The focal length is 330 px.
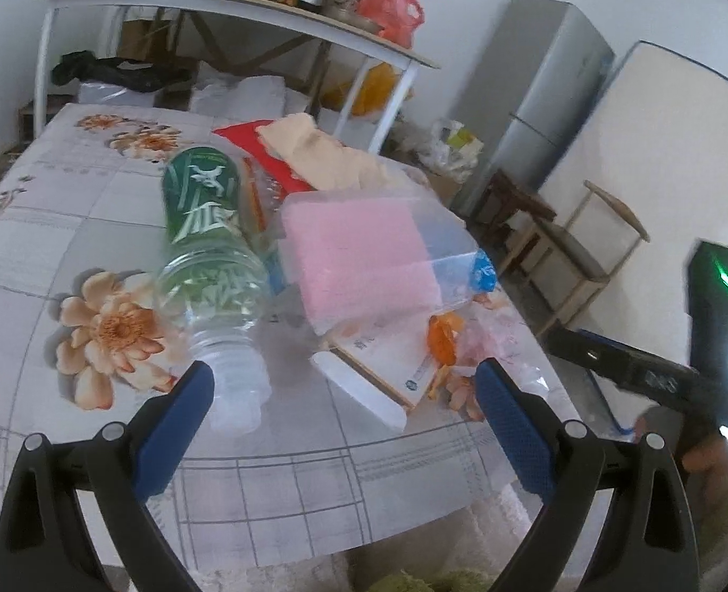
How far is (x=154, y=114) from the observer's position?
412 millimetres

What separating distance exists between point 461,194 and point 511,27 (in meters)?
1.285

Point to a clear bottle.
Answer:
(208, 255)

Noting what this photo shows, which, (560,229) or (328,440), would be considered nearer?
(328,440)

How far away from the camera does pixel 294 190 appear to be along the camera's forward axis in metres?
0.301

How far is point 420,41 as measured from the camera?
166.0 centimetres

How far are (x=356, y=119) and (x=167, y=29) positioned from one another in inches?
47.30

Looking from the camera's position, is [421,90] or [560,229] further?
[421,90]

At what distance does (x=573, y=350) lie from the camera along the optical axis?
179 mm

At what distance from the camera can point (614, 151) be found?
1.310 meters

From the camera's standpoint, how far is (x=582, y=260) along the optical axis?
1135 millimetres

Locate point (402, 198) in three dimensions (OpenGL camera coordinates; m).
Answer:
(0.031, 0.076, -0.248)

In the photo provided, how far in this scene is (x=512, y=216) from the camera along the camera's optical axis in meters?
1.498

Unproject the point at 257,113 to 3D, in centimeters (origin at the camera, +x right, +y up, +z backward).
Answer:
(-43.7, 75.3, -115.5)

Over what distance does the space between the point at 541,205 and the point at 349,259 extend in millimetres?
1574

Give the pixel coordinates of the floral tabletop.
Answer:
(51, 212)

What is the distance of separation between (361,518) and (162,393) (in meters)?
0.133

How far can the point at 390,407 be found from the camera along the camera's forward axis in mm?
181

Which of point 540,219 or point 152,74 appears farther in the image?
point 540,219
